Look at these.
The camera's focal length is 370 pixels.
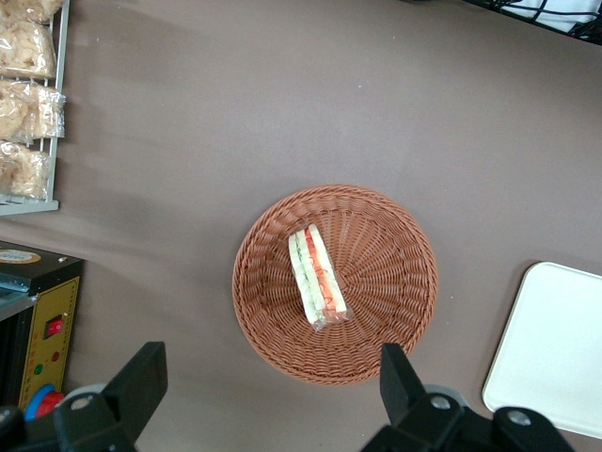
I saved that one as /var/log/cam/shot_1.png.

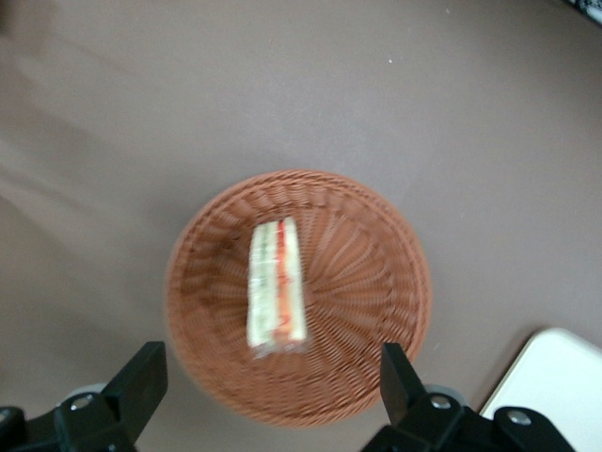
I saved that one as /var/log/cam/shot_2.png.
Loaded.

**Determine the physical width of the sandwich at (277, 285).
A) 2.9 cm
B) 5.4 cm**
B

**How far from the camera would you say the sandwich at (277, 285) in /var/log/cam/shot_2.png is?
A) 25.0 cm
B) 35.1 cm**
B

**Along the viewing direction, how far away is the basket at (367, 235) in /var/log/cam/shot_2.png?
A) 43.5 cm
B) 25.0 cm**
A

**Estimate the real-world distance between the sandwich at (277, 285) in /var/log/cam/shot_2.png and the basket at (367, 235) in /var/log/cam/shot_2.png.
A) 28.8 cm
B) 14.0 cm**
B

